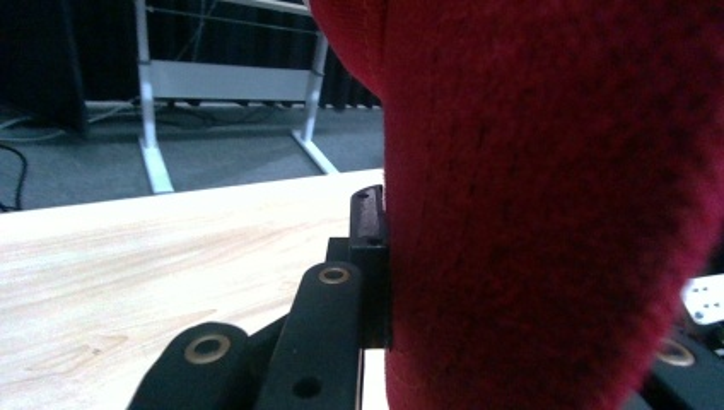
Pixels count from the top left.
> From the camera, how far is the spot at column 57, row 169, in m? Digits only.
1.274
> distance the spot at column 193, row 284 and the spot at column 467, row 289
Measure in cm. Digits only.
34.7
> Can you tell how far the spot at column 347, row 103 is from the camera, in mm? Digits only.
2376
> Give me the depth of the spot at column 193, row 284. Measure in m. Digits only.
0.353
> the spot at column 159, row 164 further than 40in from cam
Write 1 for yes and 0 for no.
1
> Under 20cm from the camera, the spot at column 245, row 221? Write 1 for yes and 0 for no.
0
